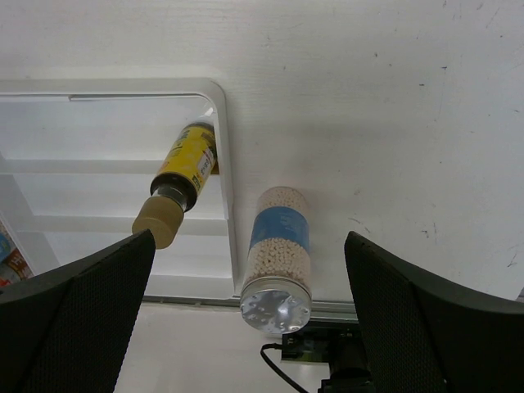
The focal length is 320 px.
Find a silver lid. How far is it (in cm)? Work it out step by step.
Location: (275, 303)
Edge pixels: (241, 305), (310, 305)
Apparent span = 310 - 241 = 69 px
Actual span ≈ 5.5 cm
Depth = focal length × actual span / apparent span = 320 × 5.5 / 69 = 25.5 cm
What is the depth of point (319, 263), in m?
0.42
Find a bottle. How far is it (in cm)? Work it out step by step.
Location: (177, 184)
Edge pixels: (157, 172), (198, 195)
Apparent span = √((198 - 157)² + (195 - 172)²) = 47 px
Actual span ≈ 3.5 cm
Depth = focal length × actual span / apparent span = 320 × 3.5 / 47 = 23.8 cm
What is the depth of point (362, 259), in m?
0.12
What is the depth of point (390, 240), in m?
0.39
